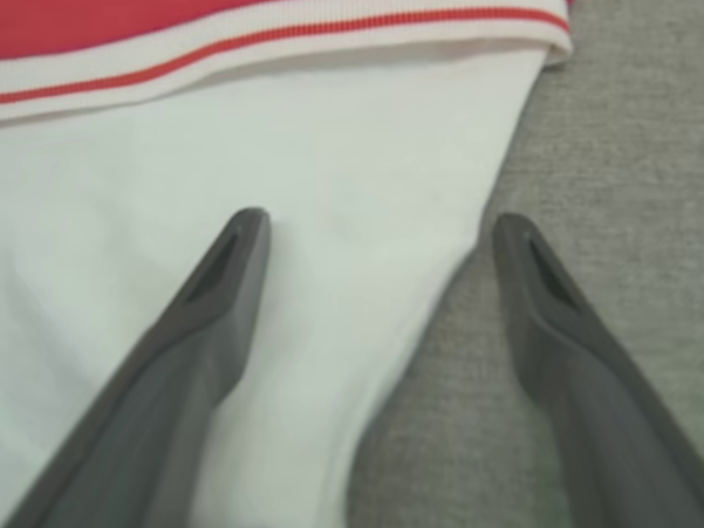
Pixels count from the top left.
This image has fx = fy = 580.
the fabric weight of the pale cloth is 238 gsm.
**So how far is the surface at x=184, y=192 from the point located at x=109, y=249? Tell me briefly.**
~17 millimetres

**Can you tell how far the surface at x=364, y=177 is from the camera? Answer in a sentence.**
The depth is 109 millimetres.

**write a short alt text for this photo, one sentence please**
a white cloth with a red-striped ribbed band lies on a grey woven surface between two dark gripper fingers.

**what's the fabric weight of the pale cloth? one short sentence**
the pale cloth has a fabric weight of 238 gsm.

**The point located at x=109, y=249: less than 46 millimetres from camera? True or false?**
False.

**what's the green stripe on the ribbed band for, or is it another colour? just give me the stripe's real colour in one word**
red

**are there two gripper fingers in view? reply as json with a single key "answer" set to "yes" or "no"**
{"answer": "yes"}

